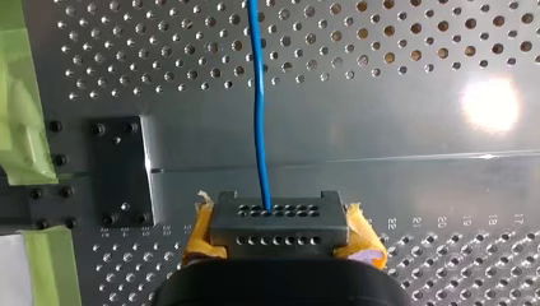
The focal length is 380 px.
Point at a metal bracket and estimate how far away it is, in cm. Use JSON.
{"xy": [120, 174], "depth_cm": 34.3}
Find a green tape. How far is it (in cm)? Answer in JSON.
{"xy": [50, 242], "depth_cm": 36.6}
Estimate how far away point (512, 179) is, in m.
0.308
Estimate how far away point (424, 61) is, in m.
0.299
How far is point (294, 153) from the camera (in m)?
0.325
